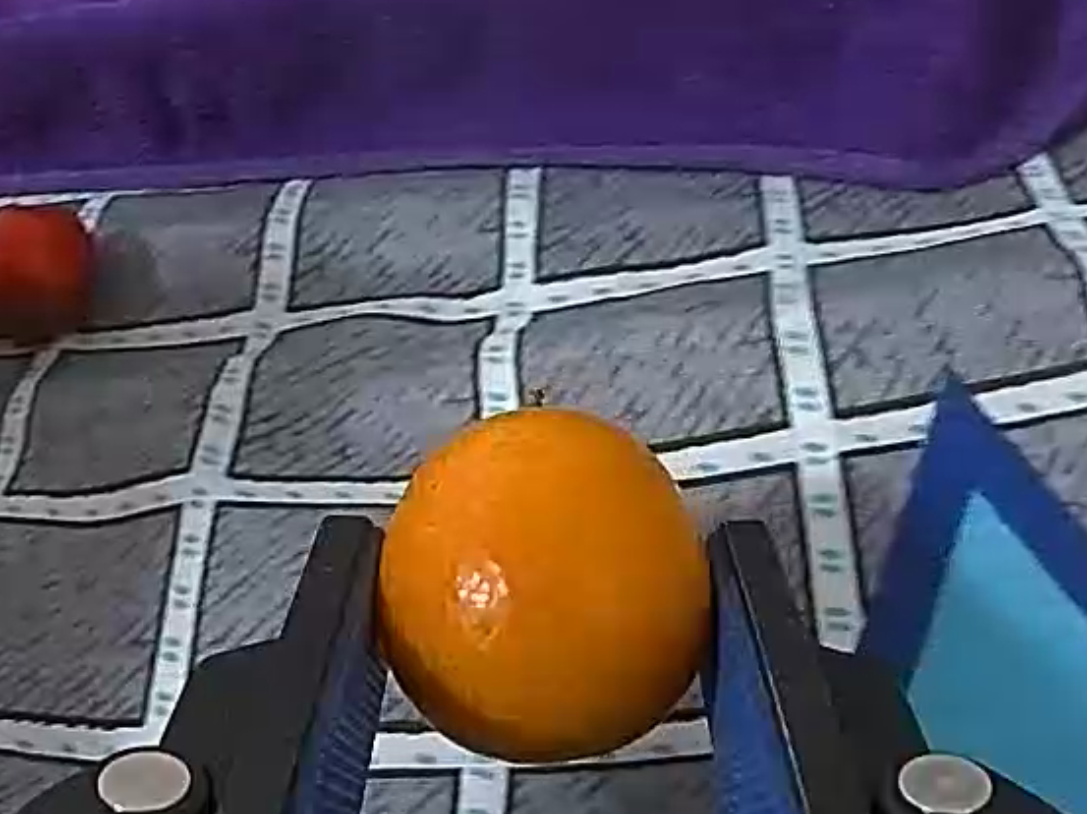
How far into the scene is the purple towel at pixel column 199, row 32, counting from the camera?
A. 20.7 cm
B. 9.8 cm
A
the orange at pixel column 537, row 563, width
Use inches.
1.2 in
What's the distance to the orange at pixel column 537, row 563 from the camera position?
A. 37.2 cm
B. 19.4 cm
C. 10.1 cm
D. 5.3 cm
C
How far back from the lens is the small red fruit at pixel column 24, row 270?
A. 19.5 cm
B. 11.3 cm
A
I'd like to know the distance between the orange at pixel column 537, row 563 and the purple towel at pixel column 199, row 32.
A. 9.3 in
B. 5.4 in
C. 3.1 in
B
